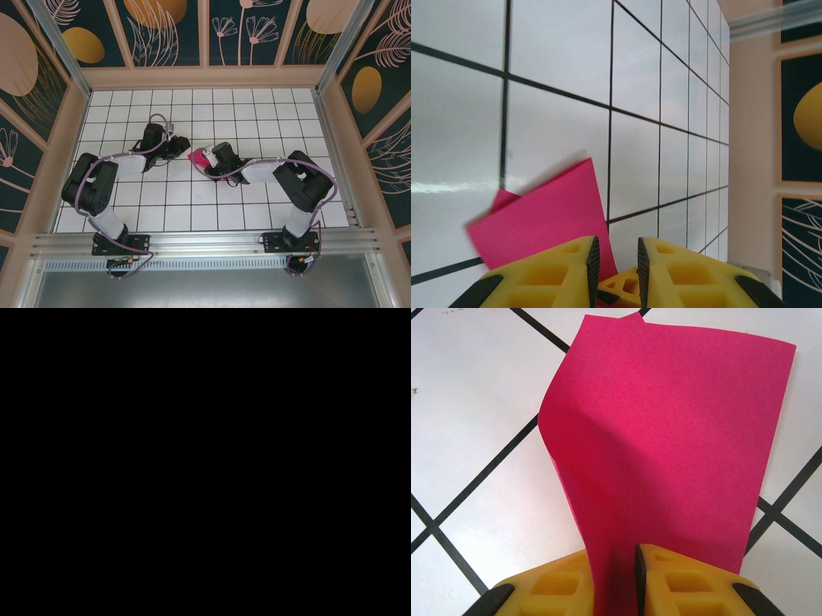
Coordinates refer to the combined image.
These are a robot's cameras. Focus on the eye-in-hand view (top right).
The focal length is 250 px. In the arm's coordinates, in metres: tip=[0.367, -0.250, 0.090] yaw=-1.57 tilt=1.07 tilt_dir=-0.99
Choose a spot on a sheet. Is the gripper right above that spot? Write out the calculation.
Sheet: at (545, 218)
Where the gripper would land: (497, 222)
Error right in the picture ~ 0.033 m
Error up in the picture ~ -0.003 m
Picture right, in the arm's axes = (cos(yaw), sin(yaw)) = (cos(-1.57), sin(-1.57)) = (0.001, -1.000)
Picture up, in the arm's axes = (-sin(yaw), cos(yaw)) = (1.000, 0.001)
Move = error right * picture right + error up * picture up = 0.033 * (0.001, -1.000) + (-0.003) * (1.000, 0.001) = (-0.003, -0.033) m
New position = tip + move = (0.367, -0.250) + (-0.003, -0.033) = (0.364, -0.283) m
Length of the move = sqrt((-0.003)**2 + (-0.033)**2) = 0.033 m
Lined up (within 0.02 m)? 0.033 >= 0.02, so no
